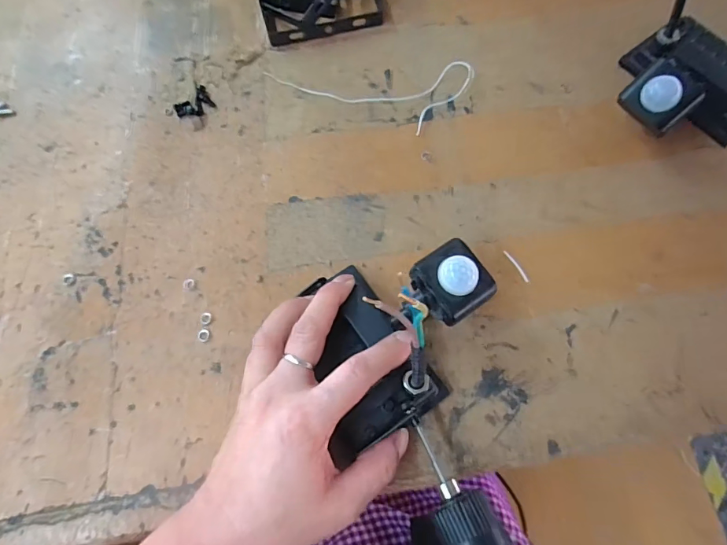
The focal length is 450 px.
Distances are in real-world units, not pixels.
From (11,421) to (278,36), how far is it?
34.9 centimetres

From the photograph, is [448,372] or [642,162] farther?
[642,162]

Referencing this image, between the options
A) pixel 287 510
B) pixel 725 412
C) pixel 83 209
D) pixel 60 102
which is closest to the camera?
pixel 287 510

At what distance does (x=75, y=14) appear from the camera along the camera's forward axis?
0.41 meters

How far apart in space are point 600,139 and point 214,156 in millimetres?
303

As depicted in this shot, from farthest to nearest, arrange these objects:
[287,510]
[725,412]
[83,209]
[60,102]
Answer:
[60,102]
[83,209]
[725,412]
[287,510]

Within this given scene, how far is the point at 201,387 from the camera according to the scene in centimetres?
29.5

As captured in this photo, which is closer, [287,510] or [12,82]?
[287,510]

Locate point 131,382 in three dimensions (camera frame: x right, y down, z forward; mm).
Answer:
(-152, 72, 296)

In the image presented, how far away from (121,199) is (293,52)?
191 millimetres

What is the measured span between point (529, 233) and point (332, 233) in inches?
5.66

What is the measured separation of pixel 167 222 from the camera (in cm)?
33.7

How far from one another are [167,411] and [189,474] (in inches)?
1.63

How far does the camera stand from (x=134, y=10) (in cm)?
41.0

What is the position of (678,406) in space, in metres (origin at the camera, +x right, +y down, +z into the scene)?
(0.199, 0.085, 0.285)

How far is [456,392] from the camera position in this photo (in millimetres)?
292

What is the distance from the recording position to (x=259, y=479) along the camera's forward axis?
0.23 metres

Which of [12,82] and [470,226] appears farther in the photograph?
[12,82]

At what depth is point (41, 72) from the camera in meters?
0.38

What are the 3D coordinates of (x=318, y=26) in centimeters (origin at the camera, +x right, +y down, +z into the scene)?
(-3.8, -21.0, 38.6)

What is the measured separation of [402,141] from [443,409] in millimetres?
204

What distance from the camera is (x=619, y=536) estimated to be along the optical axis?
952 millimetres

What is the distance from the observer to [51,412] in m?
0.28
